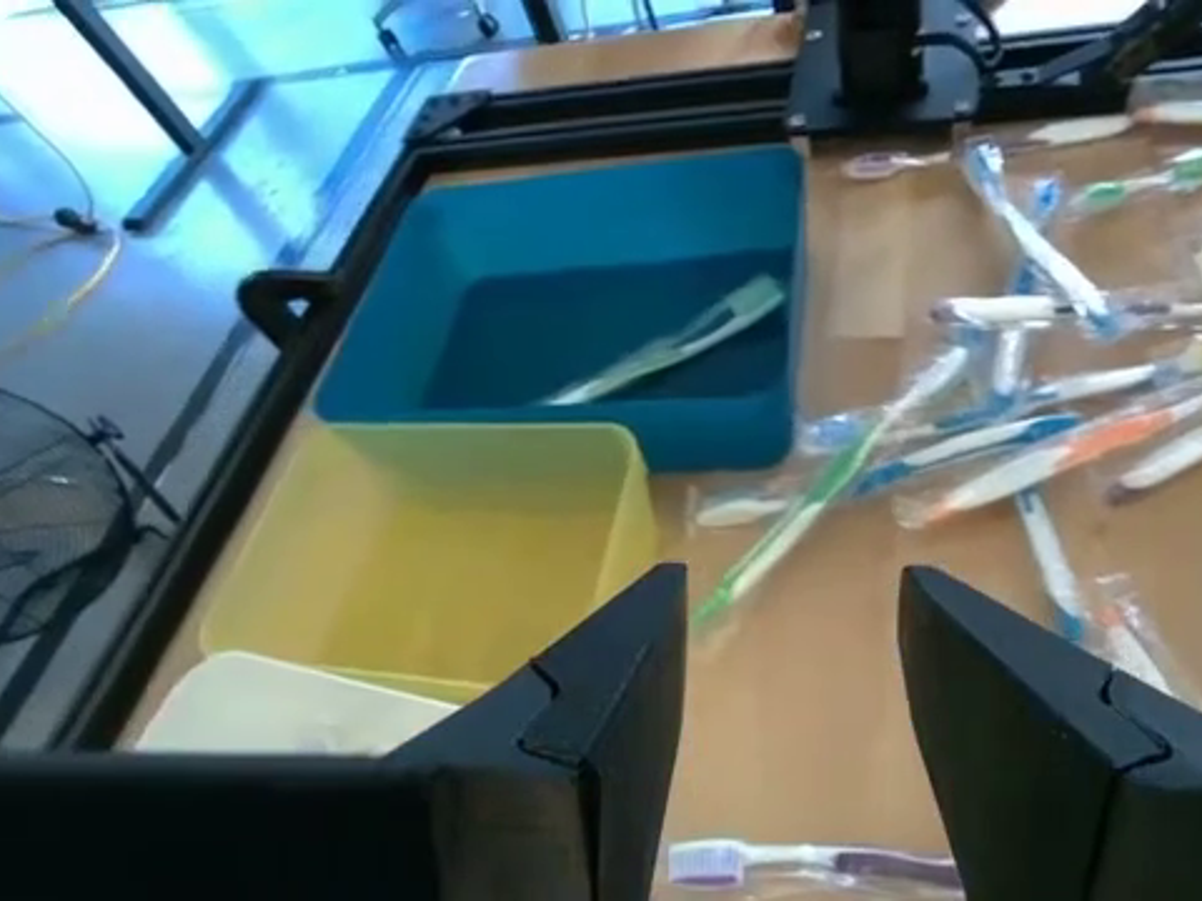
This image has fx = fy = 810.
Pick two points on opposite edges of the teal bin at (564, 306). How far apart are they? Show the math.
True size ≈ 25.2 cm
Edge pixels: (359, 307), (795, 307)
Size in the image = 795 − 359 = 436 px
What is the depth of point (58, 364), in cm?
213.6
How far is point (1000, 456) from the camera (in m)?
0.377
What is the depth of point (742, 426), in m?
0.385
